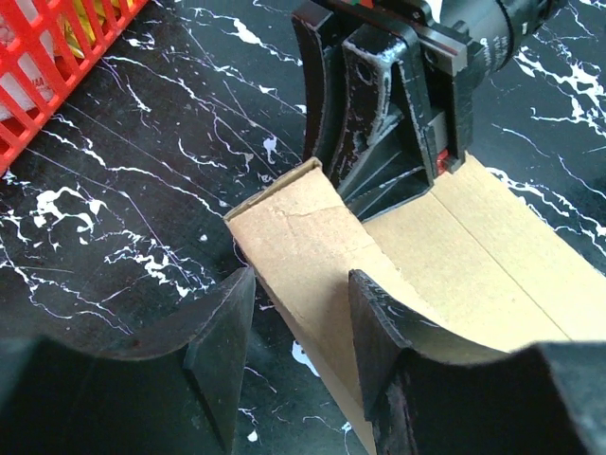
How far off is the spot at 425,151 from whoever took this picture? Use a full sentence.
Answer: The image puts the spot at 425,151 at a depth of 17.6 cm.
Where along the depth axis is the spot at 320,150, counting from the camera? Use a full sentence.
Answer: The distance from the camera to the spot at 320,150 is 18.9 cm.
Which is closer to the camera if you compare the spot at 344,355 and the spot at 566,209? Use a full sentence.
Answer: In the depth comparison of the spot at 344,355 and the spot at 566,209, the closer one is the spot at 344,355.
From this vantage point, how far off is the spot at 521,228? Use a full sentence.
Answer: The camera sees the spot at 521,228 at a depth of 26.6 cm.
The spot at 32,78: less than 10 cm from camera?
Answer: no
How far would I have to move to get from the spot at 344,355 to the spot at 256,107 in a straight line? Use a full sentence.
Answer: Going straight from the spot at 344,355 to the spot at 256,107 covers 20.0 cm.
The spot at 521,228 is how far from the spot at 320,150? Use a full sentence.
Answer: The distance of the spot at 320,150 from the spot at 521,228 is about 17.3 cm.
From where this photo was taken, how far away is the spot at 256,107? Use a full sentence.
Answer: Seen from the camera, the spot at 256,107 lies at a depth of 27.6 cm.
